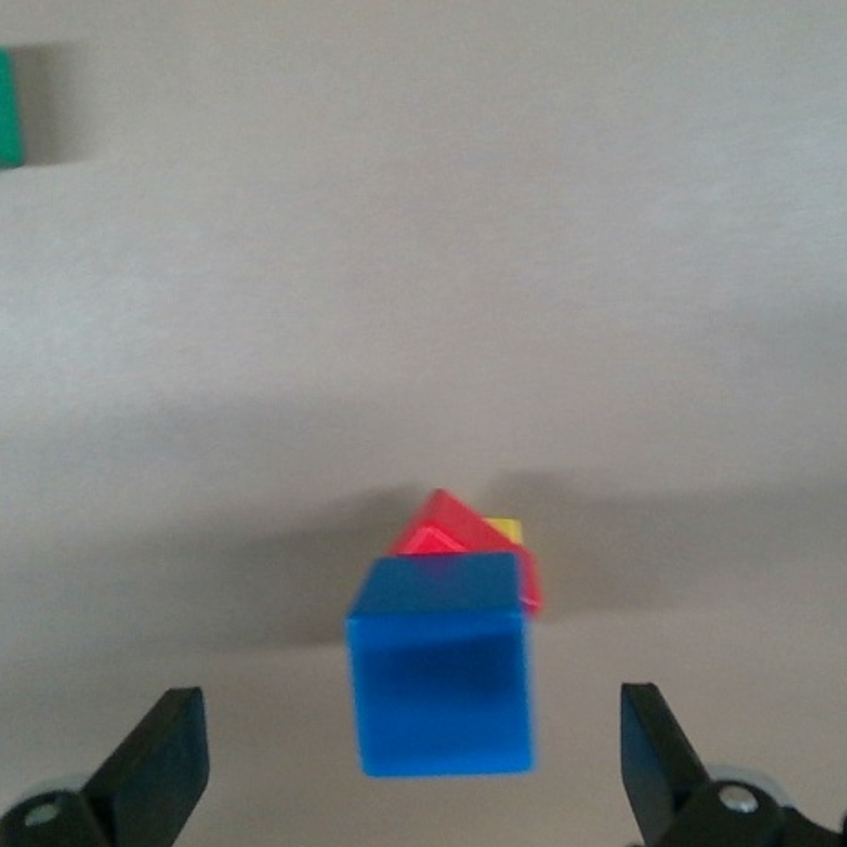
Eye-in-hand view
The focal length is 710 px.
Operator: How far apart sideways are the gripper tips and the red block located at (459,536), and in what direction? Tell me briefly.
Robot: Maybe 1.2 cm right.
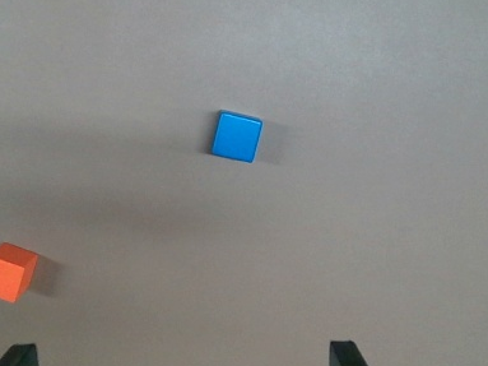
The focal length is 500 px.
Operator: How far apart sideways are the gripper tips and the blue block located at (238,135), and in what direction? Tell me briefly.
Robot: Maybe 4.0 cm right.
